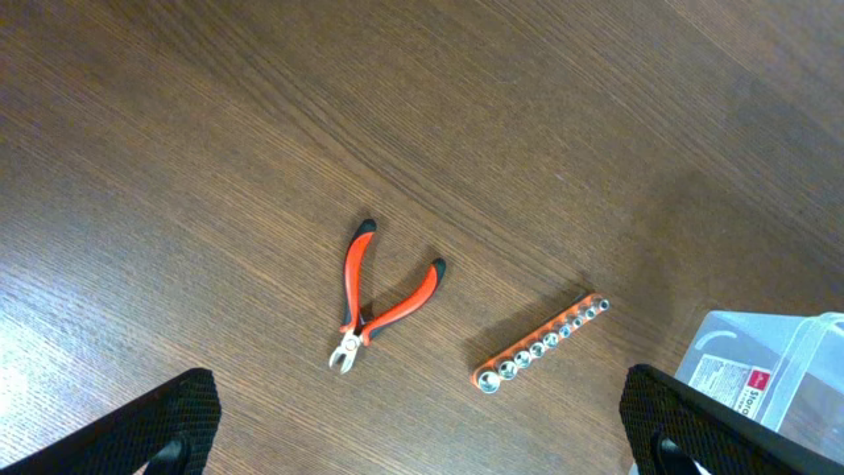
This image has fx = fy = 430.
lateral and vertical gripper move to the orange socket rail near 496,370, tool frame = Right: 5 centimetres, down: 16 centimetres
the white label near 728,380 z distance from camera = 30 centimetres
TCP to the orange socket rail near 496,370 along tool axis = 17 centimetres
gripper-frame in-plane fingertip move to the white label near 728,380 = Right: 22 centimetres, down: 15 centimetres
